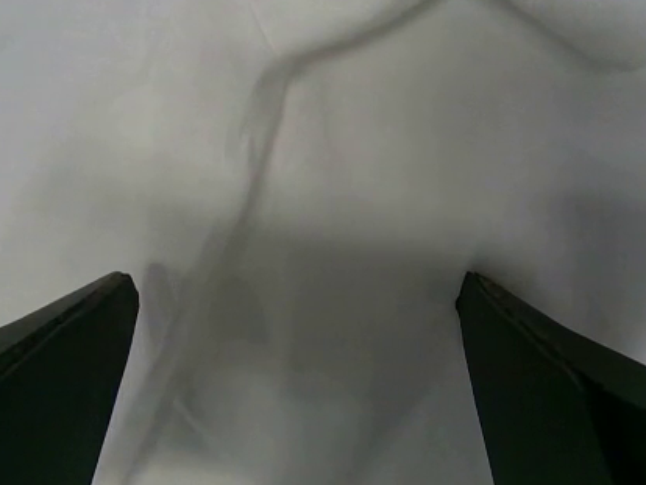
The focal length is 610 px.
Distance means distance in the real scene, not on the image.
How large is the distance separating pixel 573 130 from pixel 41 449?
12.0cm

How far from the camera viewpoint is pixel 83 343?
0.118 metres

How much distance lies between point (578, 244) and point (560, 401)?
0.191ft

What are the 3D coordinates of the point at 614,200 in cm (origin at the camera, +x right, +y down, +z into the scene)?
(6.4, -0.9, 13.4)

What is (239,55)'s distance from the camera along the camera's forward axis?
141 mm

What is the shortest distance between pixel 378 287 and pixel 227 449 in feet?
0.229

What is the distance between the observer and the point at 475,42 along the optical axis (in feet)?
0.425

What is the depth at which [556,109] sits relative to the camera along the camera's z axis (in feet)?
0.427

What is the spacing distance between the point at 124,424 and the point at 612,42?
6.51 inches

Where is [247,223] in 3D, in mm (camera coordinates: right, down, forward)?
(-19, -5, 155)

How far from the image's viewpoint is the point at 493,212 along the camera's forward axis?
0.461 ft

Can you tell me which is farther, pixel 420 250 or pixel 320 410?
pixel 320 410

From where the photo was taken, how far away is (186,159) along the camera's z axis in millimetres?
152

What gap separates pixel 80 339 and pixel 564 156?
107 mm

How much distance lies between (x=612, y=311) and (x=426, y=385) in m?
0.049

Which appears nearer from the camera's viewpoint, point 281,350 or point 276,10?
point 276,10

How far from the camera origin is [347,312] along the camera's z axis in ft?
0.515

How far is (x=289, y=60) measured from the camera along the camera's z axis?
0.457ft

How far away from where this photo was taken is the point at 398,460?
0.551ft

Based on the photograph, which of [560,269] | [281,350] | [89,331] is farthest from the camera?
[281,350]

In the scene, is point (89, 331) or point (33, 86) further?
point (33, 86)

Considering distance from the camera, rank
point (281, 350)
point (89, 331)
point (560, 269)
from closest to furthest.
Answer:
point (89, 331)
point (560, 269)
point (281, 350)

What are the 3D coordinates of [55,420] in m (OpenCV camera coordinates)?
(-0.047, 0.031, 0.107)
